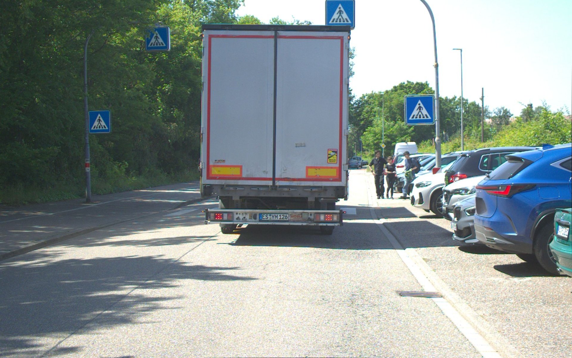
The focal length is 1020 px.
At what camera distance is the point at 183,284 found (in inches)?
477

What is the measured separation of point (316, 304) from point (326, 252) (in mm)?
6032

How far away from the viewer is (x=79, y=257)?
16375 mm

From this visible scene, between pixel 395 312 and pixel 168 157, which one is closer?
pixel 395 312

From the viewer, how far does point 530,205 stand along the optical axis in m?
12.7

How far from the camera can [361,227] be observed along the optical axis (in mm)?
22936

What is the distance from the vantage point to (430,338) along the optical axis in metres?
8.92

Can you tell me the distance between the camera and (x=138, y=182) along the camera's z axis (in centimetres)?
4784

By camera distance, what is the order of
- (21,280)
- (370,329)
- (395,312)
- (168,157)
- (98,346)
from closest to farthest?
(98,346) → (370,329) → (395,312) → (21,280) → (168,157)

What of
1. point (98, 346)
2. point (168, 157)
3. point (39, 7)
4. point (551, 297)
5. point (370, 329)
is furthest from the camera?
point (168, 157)

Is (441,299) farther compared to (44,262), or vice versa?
(44,262)

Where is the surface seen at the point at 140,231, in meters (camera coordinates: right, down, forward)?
(-3.11, 1.21, 22.07)

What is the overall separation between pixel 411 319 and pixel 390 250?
7.26 m

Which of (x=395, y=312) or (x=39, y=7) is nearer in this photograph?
(x=395, y=312)

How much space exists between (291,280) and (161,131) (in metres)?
46.2

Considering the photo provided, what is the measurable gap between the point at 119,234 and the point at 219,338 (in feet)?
42.6

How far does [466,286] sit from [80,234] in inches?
442

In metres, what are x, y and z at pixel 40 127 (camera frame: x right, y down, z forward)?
(-8.60, -1.69, 36.11)

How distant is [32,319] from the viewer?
967cm

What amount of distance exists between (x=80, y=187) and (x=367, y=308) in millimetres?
28601

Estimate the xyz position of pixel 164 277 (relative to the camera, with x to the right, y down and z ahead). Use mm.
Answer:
(-1508, 1280, 12883)

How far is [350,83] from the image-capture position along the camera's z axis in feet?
56.4

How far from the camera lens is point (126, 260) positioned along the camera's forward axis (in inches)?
604
